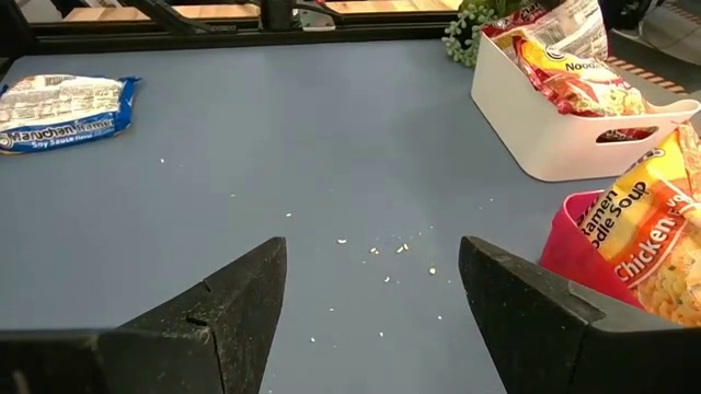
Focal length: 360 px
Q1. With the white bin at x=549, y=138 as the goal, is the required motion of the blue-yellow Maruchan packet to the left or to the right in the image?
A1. Right

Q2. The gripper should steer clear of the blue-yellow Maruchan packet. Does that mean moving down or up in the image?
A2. Down

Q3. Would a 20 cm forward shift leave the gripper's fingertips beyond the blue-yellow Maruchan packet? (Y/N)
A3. N

